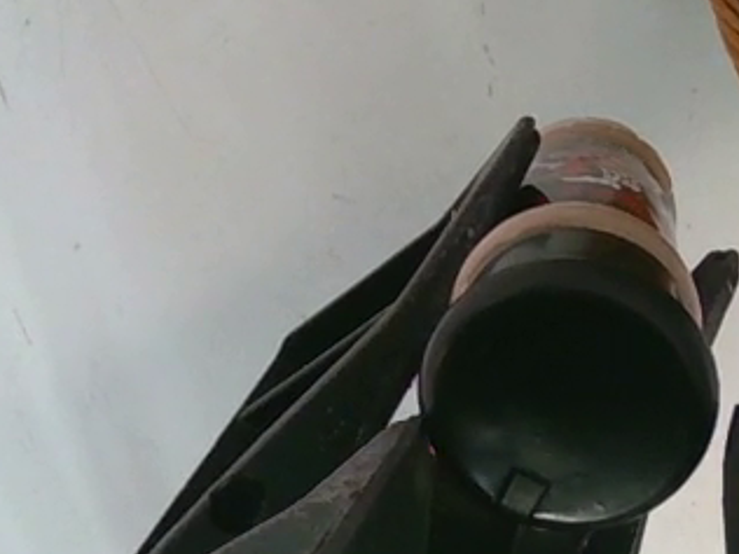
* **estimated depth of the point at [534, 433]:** 0.134 m
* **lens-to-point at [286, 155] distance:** 0.492 m
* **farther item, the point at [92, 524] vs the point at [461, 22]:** The point at [92, 524]
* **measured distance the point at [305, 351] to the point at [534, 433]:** 0.089 m
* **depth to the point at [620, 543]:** 0.165 m
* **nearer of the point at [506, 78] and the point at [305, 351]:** The point at [305, 351]
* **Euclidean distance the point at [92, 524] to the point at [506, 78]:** 0.413 m
